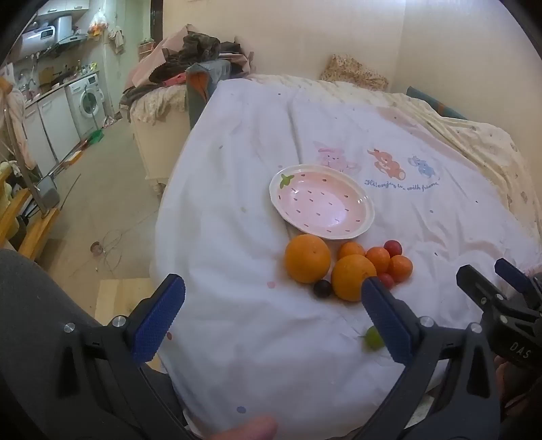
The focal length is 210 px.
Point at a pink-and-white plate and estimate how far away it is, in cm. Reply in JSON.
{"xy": [318, 199], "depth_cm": 39.6}
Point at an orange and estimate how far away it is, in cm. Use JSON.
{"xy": [307, 257], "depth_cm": 24.6}
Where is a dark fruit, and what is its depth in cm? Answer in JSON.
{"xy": [322, 289], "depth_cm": 24.4}
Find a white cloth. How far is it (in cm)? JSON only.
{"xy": [253, 346], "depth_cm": 19.1}
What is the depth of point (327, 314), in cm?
22.3
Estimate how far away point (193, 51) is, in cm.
63.1
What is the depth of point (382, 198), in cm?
40.8
